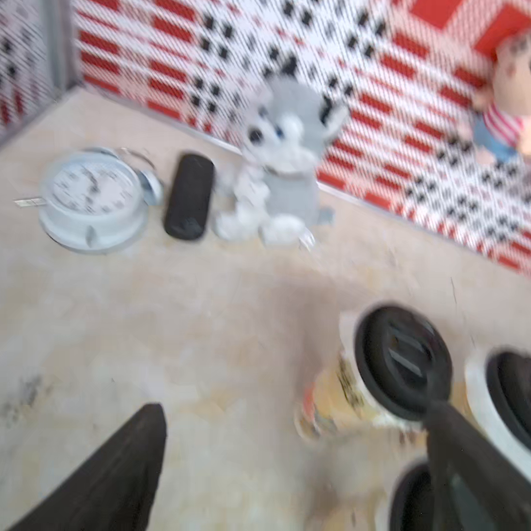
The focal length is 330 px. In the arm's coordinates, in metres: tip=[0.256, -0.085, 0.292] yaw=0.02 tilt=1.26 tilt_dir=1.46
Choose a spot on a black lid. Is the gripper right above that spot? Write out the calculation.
Black lid: pixel (402, 354)
Where the gripper would land: (168, 523)
Gap right in the picture ≈ 0.131 m
Gap up in the picture ≈ 0.083 m
Picture right, in the arm's axes = (cos(yaw), sin(yaw)) = (cos(0.02), sin(0.02)) = (1.000, 0.020)
Picture up, in the arm's axes = (-sin(yaw), cos(yaw)) = (-0.020, 1.000)
Move = gap right × picture right + gap up × picture up = 0.131 × (1.000, 0.020) + 0.083 × (-0.020, 1.000) = (0.129, 0.086) m
Goal = tip + move = (0.256, -0.085) + (0.129, 0.086) = (0.385, 0.001) m
Length of the move = √(0.129² + 0.086²) = 0.155 m
Lined up (within 0.02 m)? 0.155 ≥ 0.02, so no
